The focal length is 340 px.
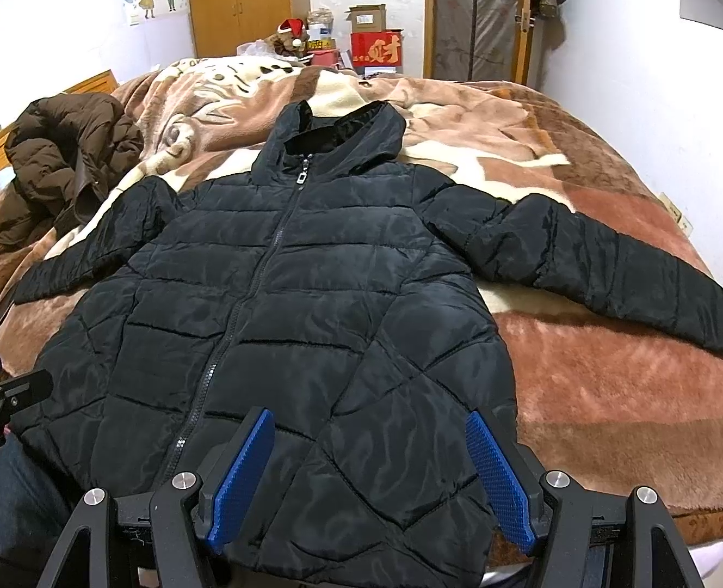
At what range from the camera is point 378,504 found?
18.3 centimetres

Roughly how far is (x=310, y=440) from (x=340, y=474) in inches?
1.33

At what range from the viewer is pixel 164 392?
0.847ft

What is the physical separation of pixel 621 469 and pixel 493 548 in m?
0.136

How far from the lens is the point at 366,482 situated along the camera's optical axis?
19.5 cm

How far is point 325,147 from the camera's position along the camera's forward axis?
1.735 feet

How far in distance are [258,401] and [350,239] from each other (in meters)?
0.223

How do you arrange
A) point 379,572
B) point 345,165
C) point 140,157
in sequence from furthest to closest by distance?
point 140,157 > point 345,165 > point 379,572

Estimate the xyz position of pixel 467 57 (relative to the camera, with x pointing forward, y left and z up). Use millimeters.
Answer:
(2399, -935, 2200)

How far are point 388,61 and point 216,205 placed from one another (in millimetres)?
2523

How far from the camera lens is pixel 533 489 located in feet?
0.212

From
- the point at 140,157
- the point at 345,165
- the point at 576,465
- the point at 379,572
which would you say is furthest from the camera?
the point at 140,157

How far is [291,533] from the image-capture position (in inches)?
6.76

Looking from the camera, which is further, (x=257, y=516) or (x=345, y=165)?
(x=345, y=165)

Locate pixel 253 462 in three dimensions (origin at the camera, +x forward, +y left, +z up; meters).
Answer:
(0.090, 0.034, -0.051)

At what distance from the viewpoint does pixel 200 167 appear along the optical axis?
67.5 centimetres

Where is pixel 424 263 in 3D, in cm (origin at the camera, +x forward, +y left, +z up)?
(35.8, -6.7, 3.4)

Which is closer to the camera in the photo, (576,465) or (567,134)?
(576,465)

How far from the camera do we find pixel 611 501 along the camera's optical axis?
59mm

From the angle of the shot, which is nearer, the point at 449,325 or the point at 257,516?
the point at 257,516

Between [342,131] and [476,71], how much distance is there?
9.162ft

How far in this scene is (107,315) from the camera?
311mm

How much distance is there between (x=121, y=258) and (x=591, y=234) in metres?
0.653
